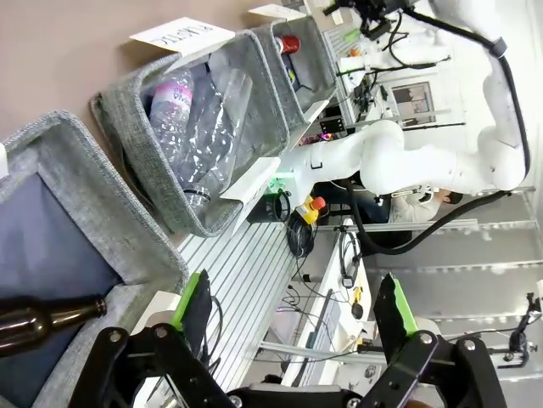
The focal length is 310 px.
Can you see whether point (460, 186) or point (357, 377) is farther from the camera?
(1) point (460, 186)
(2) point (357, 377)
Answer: (2) point (357, 377)
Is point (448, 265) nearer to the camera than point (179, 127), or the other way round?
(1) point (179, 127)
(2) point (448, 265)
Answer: (1) point (179, 127)
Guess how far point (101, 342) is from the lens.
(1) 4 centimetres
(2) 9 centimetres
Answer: (2) 9 centimetres
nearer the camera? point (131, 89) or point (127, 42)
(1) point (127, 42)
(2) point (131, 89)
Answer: (2) point (131, 89)
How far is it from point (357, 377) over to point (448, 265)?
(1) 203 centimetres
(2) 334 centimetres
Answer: (1) 203 centimetres
